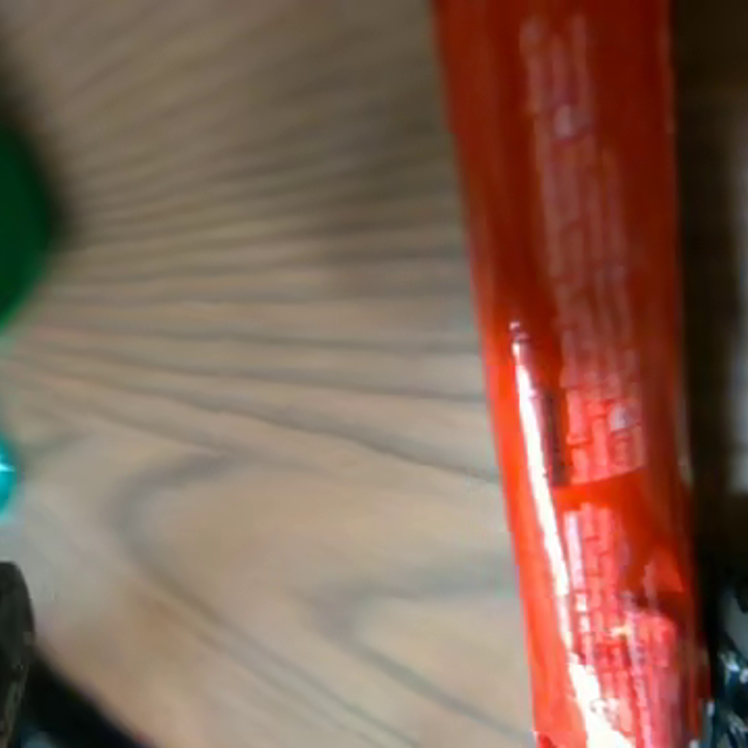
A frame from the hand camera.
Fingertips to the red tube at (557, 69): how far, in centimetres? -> 7.4
